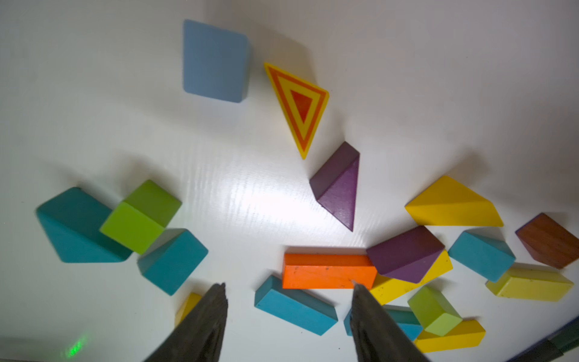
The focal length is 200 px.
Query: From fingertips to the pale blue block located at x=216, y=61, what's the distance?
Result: about 11.1 cm
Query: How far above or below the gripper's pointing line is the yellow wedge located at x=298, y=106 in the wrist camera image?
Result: up 7.2 cm
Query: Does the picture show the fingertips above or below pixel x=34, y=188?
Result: below
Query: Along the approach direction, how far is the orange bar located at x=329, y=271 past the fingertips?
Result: about 6.8 cm
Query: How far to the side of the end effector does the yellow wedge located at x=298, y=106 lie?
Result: right 0.5 cm
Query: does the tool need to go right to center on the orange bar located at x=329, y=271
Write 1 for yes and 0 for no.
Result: 1
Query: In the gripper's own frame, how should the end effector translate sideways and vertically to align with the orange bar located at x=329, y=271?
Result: right 3.7 cm, down 6.6 cm
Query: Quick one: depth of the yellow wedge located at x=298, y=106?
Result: about 11.3 cm
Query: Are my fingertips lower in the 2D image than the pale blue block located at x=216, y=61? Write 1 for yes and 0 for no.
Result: 1
